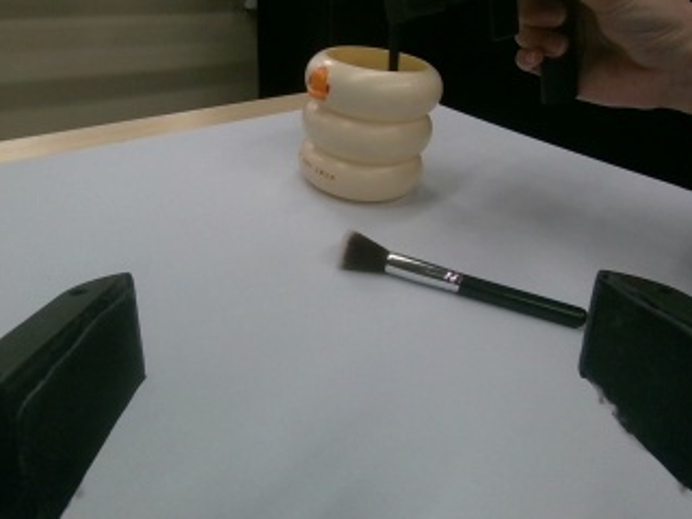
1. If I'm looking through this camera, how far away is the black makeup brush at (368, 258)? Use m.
Approximately 0.287m
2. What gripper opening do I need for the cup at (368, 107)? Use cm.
Approximately 9.5cm
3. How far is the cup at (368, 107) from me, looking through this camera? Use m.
Approximately 0.319m
